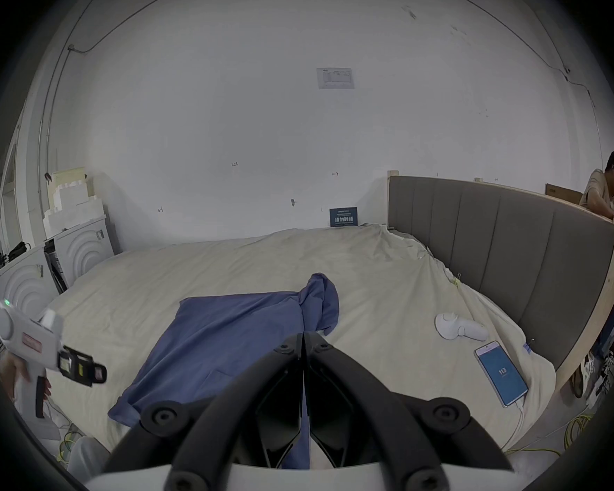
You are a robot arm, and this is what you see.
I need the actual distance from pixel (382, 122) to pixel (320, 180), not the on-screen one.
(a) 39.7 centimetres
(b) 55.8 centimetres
b
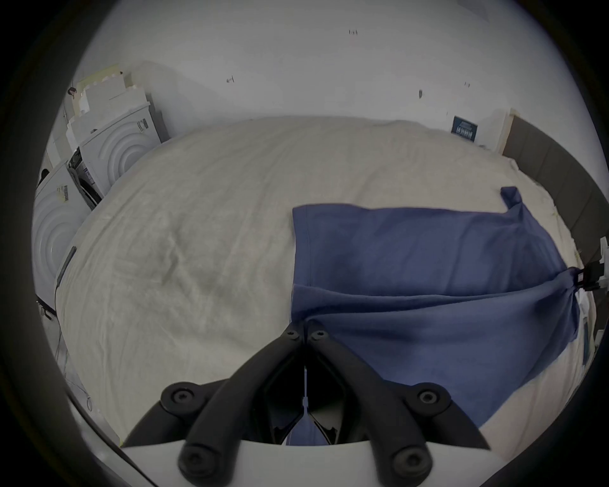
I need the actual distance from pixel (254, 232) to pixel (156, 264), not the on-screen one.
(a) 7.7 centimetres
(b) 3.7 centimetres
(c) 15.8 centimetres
c
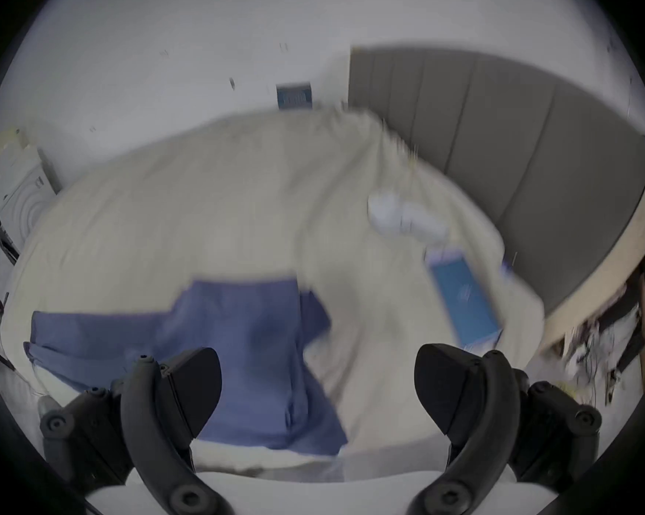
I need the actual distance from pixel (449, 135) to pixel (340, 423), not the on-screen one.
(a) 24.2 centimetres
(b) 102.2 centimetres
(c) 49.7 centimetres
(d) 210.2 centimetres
c
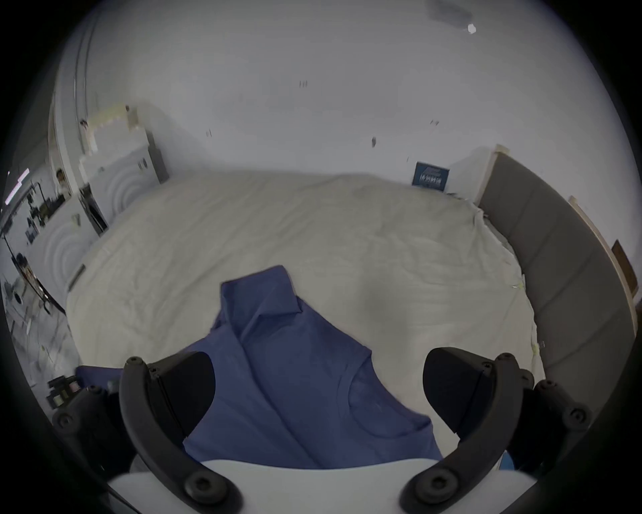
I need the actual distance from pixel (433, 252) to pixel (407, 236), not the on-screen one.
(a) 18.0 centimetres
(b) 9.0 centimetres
b
